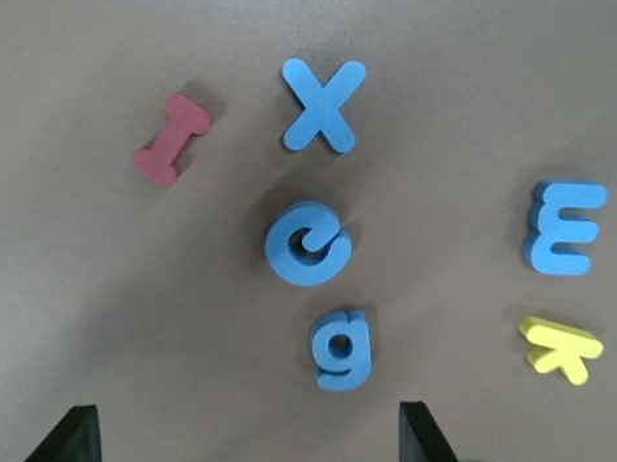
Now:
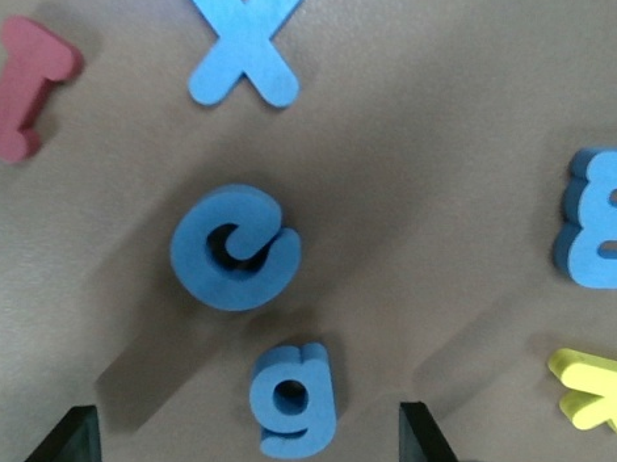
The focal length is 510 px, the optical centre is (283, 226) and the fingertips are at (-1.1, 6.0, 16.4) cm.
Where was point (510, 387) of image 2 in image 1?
[492, 344]
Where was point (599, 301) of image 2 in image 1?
[553, 282]
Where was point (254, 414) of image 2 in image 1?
[314, 357]
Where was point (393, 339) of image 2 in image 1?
[411, 307]
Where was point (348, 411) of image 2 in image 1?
[380, 356]
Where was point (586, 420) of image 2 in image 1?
[544, 366]
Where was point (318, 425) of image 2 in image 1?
[358, 367]
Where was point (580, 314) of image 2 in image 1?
[540, 291]
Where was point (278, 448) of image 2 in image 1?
[330, 382]
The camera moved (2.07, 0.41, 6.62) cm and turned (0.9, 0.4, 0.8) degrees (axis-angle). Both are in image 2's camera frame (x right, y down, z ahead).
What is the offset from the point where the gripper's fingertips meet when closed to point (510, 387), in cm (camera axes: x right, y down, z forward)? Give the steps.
In image 1: (492, 344)
Lens distortion: small
With the camera's turn undone = (492, 344) rotated by (-0.9, -0.4, -0.8) degrees = (490, 349)
Disparity in y = 349 − 387 = -38 px
Pixels from centre = 349 − 226 = 123 px
Depth = (focal length × move down − pixels from centre × move ahead) / disparity = (510 × 0.41 − 123 × 6.62) / (-38) = (209.1 − 814.26) / (-38) = -605.16 / (-38) = 15.9 cm
Right of the camera = (x − centre x) × depth / focal length = (510 − 283) × 15.9 / 510 = 7.1 cm
Down from the camera = (y − centre y) × depth / focal length = (387 − 226) × 15.9 / 510 = 5.0 cm
Offset = (right, down, depth) − fingertips = (7.1, 5.0, 15.9) − (-1.1, 6.0, 16.4) = (8.2, -1.0, -0.5) cm
Between the fingers? no
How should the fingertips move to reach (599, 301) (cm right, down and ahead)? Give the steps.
In image 1: (553, 282)
Lens distortion: small
With the camera's turn undone = (553, 282) rotated by (-0.9, -0.4, -0.8) degrees = (550, 286)
Disparity in x = 550 − 599 = -49 px
Pixels from centre = 550 − 283 = 267 px
Depth = (focal length × move right − pixels from centre × move ahead) / disparity = (510 × 2.07 − 267 × 6.62) / (-49) = (1055.7 − 1767.54) / (-49) = -711.84 / (-49) = 14.5 cm
Right of the camera = (x − centre x) × depth / focal length = (599 − 283) × 14.5 / 510 = 9.0 cm
Down from the camera = (y − centre y) × depth / focal length = (301 − 226) × 14.5 / 510 = 2.1 cm
Offset = (right, down, depth) − fingertips = (9.0, 2.1, 14.5) − (-1.1, 6.0, 16.4) = (10.1, -3.9, -1.9) cm
Between the fingers? no
